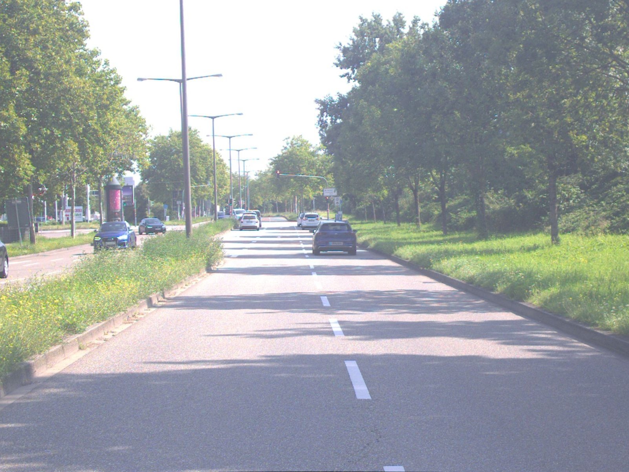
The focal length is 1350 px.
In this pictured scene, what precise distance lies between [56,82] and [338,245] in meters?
17.8

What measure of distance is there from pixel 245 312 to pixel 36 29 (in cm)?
4415

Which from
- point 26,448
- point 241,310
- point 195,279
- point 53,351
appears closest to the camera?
point 26,448

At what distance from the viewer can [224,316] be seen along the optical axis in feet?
67.4

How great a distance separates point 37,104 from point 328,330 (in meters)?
49.0

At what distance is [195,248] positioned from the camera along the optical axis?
35.3 m

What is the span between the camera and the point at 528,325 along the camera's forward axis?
19.2 metres

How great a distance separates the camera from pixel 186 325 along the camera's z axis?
18.9 meters

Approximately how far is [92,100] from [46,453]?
60.9 metres

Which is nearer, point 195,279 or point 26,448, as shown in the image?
point 26,448

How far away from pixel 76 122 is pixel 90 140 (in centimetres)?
1059

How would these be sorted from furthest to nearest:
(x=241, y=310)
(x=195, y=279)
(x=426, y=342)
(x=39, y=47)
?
1. (x=39, y=47)
2. (x=195, y=279)
3. (x=241, y=310)
4. (x=426, y=342)

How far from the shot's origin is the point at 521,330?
18.4 m

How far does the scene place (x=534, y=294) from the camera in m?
22.3

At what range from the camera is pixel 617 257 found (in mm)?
31003

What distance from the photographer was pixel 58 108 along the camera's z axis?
66204 mm

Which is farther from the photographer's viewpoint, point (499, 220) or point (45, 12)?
point (499, 220)

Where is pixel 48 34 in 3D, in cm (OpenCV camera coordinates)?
(-1236, -929, 6264)

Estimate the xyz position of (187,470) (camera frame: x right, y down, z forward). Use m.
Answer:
(-0.77, 1.42, 8.21)

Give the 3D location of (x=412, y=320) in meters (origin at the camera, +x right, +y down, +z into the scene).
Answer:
(1.46, 1.24, 19.89)

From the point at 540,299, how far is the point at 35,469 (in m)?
14.3

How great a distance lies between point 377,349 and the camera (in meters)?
15.5
